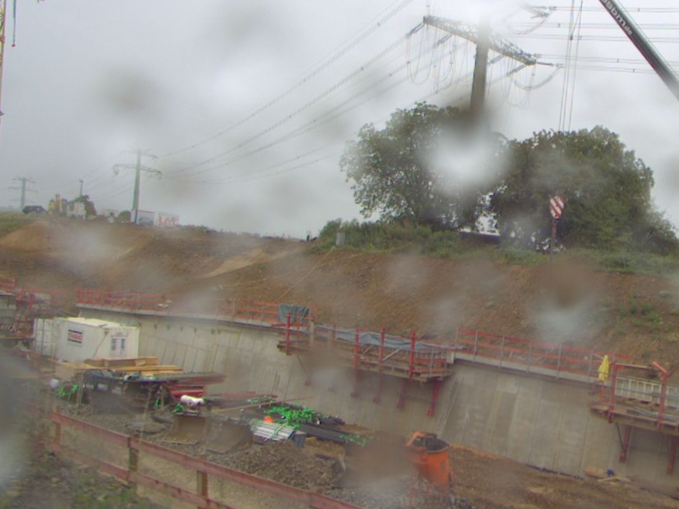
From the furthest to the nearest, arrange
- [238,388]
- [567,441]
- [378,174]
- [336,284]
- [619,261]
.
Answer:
[378,174]
[336,284]
[619,261]
[238,388]
[567,441]

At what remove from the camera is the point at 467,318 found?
42842mm

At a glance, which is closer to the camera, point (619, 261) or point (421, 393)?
point (421, 393)

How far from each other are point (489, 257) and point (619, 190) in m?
23.9

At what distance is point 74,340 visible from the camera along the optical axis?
4944cm

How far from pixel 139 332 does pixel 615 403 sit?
1187 inches

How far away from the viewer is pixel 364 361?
38.7 meters

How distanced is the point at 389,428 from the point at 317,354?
556 centimetres

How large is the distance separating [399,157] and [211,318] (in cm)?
2662

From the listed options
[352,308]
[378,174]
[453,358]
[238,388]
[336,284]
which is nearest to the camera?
[453,358]

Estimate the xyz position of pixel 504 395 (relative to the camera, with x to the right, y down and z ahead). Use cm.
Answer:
(782, 641, 3466)

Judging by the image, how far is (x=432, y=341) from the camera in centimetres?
3895

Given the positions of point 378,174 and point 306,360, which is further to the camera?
point 378,174

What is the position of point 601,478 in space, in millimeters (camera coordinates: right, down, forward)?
(10882, 9024, 29468)

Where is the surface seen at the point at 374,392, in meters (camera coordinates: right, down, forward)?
(1.92, 7.22, 40.59)

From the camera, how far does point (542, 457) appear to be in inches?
1270

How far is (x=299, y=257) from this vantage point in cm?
6316

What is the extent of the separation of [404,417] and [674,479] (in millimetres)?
14776

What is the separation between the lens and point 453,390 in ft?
120

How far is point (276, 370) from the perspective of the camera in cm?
4688

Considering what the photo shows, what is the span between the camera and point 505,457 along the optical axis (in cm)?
3296

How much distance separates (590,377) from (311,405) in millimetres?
18124
